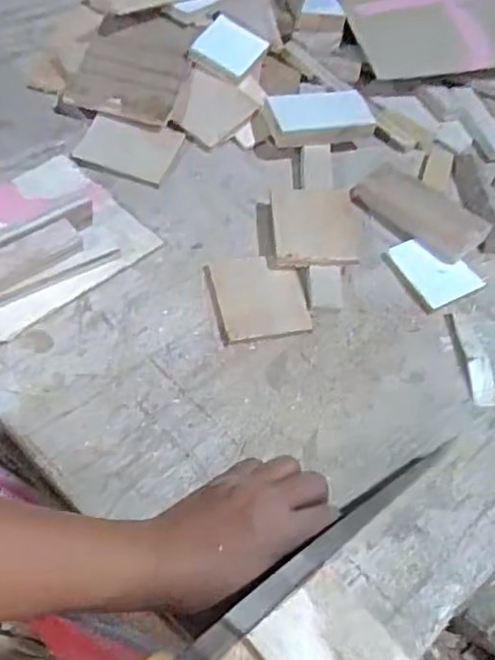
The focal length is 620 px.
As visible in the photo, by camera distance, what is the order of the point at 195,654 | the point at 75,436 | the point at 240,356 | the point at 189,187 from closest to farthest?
the point at 195,654 → the point at 75,436 → the point at 240,356 → the point at 189,187

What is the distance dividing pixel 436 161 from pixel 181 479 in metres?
0.45

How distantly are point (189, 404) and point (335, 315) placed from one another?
152mm

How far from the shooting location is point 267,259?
55.4cm

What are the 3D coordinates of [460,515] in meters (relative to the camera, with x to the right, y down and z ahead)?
(0.154, 0.134, 0.439)

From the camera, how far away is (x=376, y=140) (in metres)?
0.66

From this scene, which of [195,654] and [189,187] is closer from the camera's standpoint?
[195,654]

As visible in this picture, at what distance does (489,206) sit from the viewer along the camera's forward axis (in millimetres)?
653

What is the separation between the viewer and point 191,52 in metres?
0.67

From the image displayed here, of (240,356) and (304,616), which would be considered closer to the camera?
(304,616)

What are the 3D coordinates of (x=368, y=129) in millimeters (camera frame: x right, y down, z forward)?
(118, -191, 651)

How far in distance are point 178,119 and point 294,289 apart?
218 mm

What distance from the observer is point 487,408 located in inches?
19.55

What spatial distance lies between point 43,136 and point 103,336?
0.23 meters

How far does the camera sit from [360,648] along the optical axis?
36.7 centimetres

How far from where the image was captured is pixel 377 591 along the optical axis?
15.61 inches

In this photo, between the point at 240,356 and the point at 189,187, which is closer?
the point at 240,356

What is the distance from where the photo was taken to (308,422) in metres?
0.47

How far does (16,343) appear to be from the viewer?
47.5 cm

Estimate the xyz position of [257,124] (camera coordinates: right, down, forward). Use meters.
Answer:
(0.009, -0.198, 0.656)

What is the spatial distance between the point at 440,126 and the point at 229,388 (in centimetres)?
40.6

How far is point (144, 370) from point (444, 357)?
247 mm

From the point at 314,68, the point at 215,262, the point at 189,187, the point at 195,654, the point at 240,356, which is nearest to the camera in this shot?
the point at 195,654
